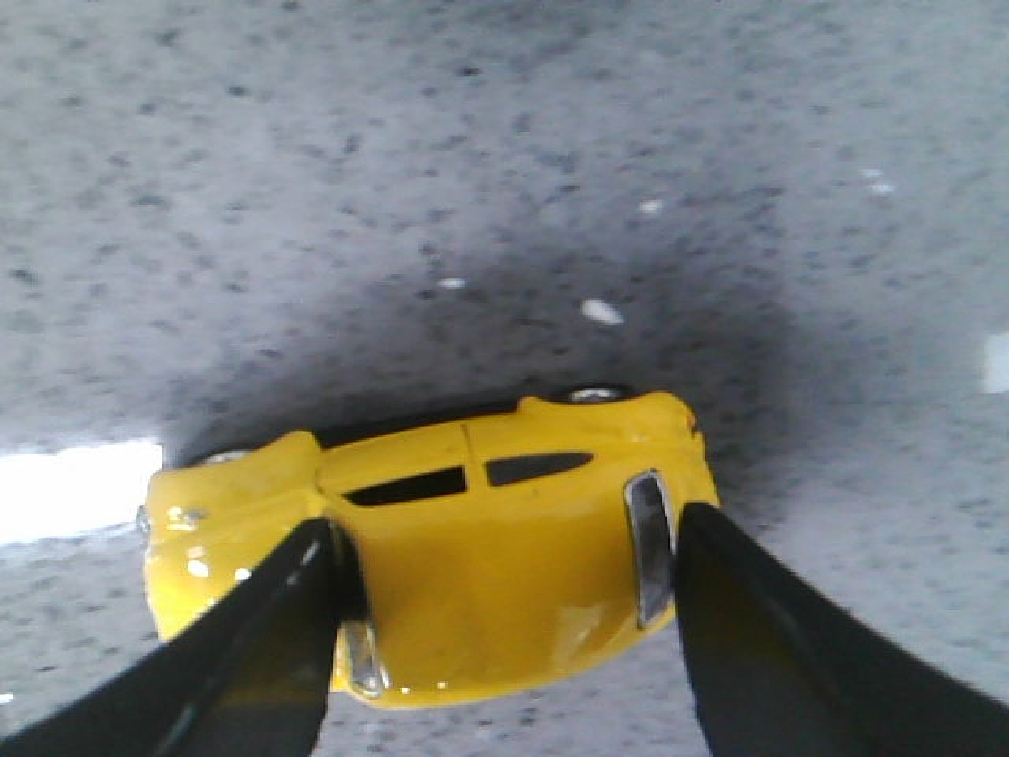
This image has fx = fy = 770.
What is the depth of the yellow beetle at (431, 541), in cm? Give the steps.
Physical span ≈ 4.0 cm
Opposite edges: (414, 427), (455, 702)
Apparent span = √((455 − 414)² + (702 − 427)²) = 278 px
Distance = focal length × physical span ÷ apparent span = 770 × 4.0 ÷ 278 = 11.1 cm
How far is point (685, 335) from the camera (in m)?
0.156
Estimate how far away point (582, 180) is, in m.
0.149
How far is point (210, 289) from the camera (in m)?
0.142
